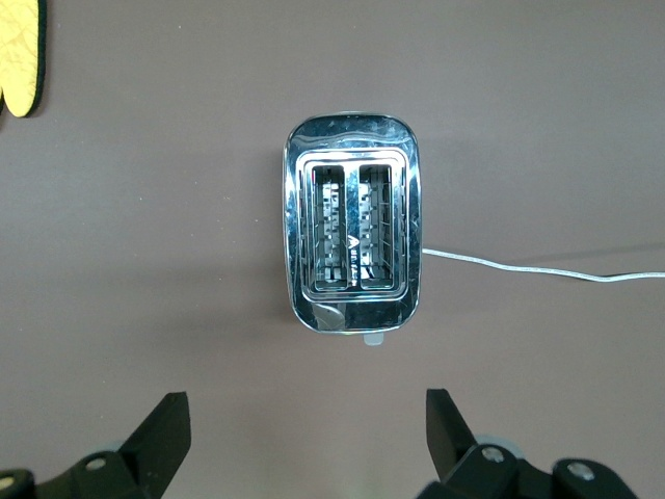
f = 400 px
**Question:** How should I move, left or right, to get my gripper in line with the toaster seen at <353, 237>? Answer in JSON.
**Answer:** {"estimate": "right"}

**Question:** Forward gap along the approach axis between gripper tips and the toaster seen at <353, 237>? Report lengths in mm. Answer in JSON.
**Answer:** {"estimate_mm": 299}

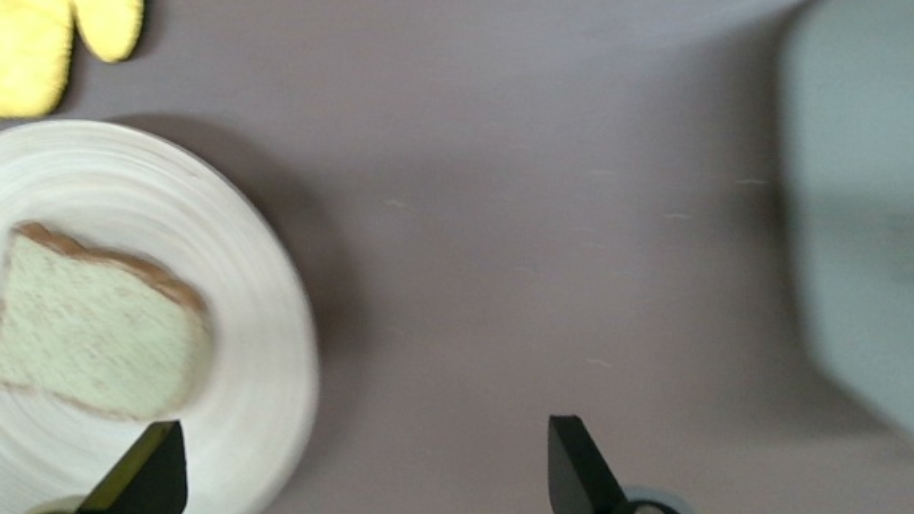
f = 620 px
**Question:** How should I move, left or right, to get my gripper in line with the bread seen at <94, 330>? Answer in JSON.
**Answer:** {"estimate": "left"}

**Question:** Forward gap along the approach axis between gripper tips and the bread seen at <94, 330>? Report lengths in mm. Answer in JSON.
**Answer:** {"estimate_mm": 231}

